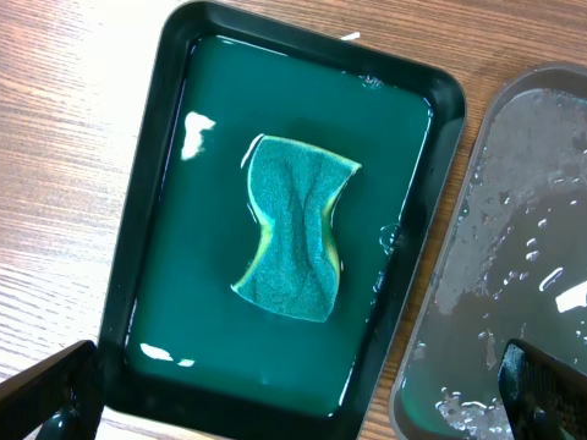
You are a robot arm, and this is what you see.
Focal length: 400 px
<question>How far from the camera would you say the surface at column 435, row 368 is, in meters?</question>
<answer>0.301 m</answer>
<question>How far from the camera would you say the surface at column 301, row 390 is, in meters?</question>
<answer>0.302 m</answer>
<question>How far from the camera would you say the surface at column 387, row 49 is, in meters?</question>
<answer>0.268 m</answer>
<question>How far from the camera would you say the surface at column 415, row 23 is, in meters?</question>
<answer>0.265 m</answer>
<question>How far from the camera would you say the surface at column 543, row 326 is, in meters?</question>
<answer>0.294 m</answer>
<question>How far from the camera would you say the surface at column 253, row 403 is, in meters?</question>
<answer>0.303 m</answer>
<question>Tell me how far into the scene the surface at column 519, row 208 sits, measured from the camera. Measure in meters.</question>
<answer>0.280 m</answer>
